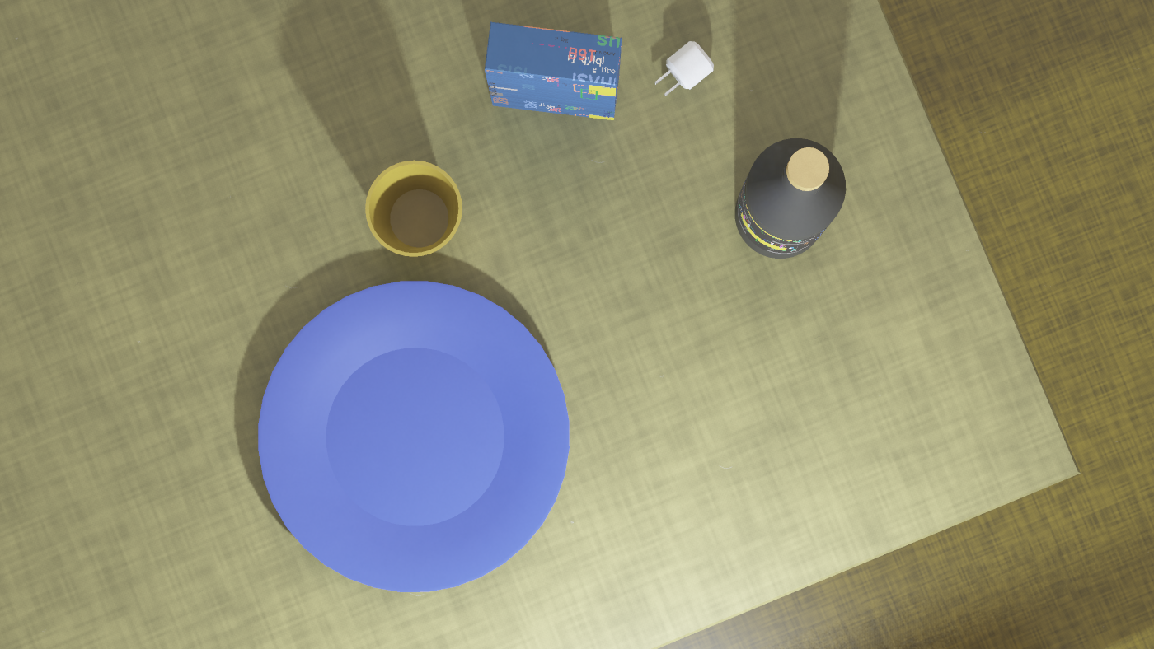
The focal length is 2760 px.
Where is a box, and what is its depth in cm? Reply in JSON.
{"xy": [553, 70], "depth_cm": 213.6}
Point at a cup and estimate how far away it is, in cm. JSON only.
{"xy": [414, 208], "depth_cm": 231.4}
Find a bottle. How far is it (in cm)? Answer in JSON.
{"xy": [790, 198], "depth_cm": 208.1}
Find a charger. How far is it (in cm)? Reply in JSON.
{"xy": [688, 66], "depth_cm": 229.8}
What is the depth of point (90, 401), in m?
2.307
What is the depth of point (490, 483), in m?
2.297
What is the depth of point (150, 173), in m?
2.321
